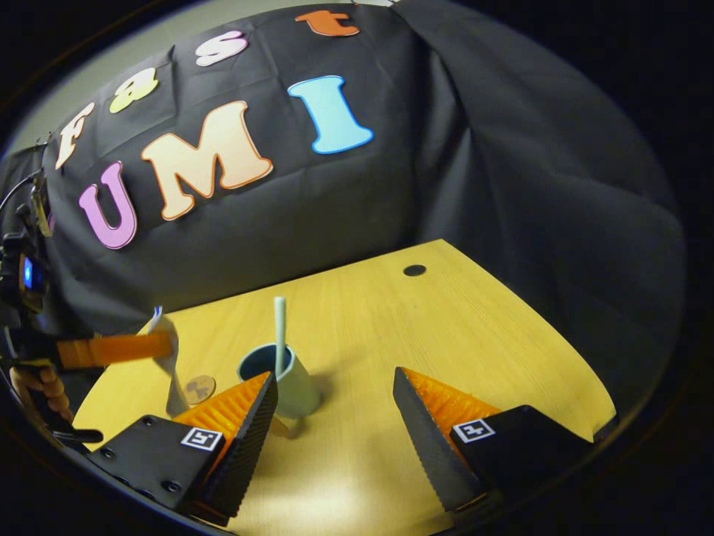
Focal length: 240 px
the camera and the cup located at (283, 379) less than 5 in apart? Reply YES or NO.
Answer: NO
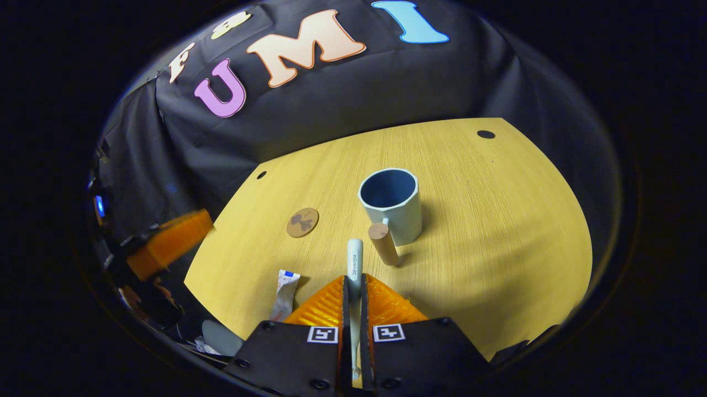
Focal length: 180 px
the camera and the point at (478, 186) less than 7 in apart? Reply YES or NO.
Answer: NO
